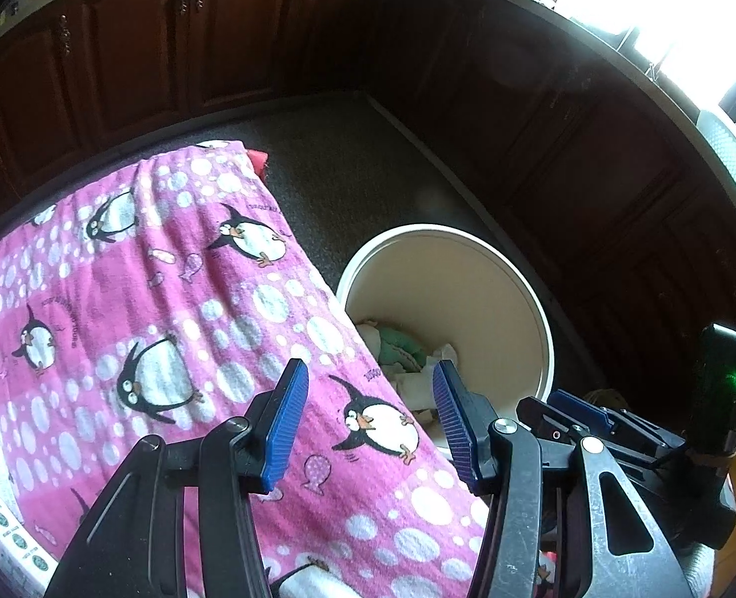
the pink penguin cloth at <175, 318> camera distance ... 15.5 cm
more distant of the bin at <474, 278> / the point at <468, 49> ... the point at <468, 49>
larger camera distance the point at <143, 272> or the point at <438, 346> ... the point at <438, 346>
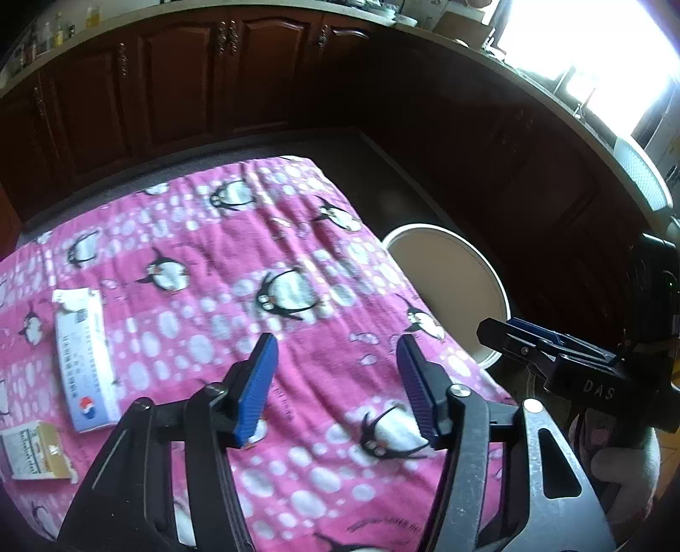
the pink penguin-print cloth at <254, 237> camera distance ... 24.2 cm
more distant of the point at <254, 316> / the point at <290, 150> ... the point at <290, 150>
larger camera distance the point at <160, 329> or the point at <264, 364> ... the point at <160, 329>
